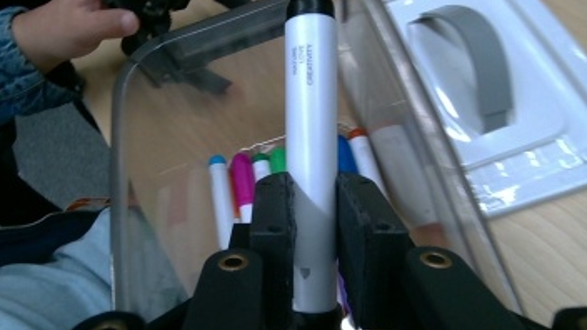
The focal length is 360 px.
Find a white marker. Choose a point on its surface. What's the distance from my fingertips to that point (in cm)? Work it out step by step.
Where the fingertips would meet: at (309, 197), depth ~ 11.2 cm
White marker: at (309, 27), depth ~ 10.0 cm
Ahead = object depth - fingertip depth = 10.0 - 11.2 = -1.2 cm
Right of the fingertips ~ -0.1 cm
Down from the fingertips ~ -4.8 cm
Total distance = sqrt(ahead**2 + right**2 + down**2) = sqrt((-1.2)**2 + (-0.1)**2 + (-4.8)**2) = 4.9 cm
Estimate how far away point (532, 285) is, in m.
0.237
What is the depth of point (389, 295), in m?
0.075
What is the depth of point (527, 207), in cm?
25.5
